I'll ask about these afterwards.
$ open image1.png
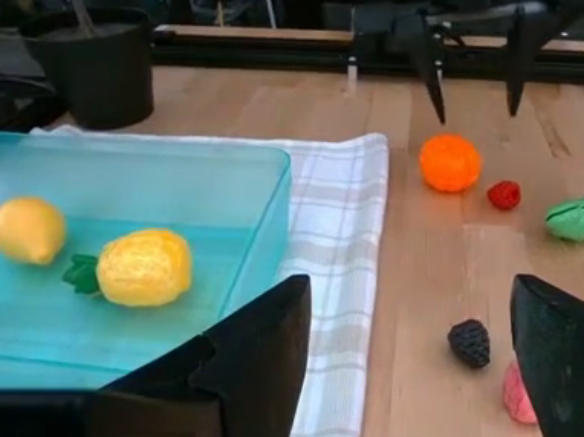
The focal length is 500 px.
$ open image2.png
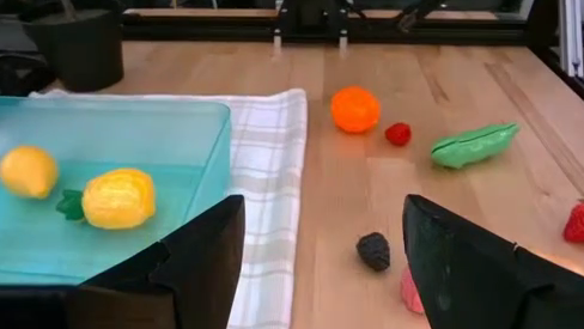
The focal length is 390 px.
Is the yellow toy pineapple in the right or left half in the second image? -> left
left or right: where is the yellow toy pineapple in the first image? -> left
